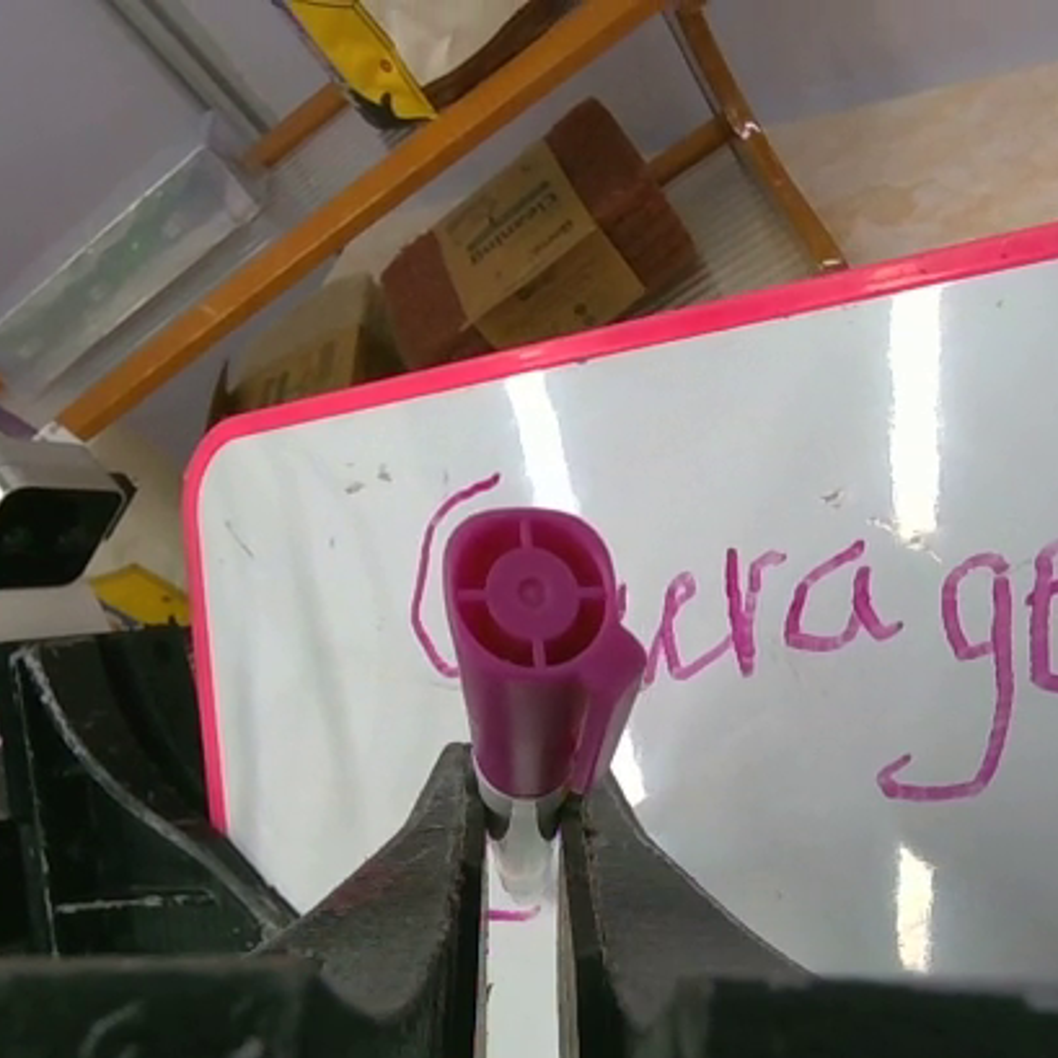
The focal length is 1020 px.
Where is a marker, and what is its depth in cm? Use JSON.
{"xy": [552, 666], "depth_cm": 7.2}
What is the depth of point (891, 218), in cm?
46.6
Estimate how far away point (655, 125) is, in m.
0.557
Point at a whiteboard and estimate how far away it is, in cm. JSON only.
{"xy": [1002, 557], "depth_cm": 16.9}
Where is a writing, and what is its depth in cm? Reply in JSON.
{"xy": [839, 583], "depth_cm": 18.5}
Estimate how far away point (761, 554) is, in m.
0.193
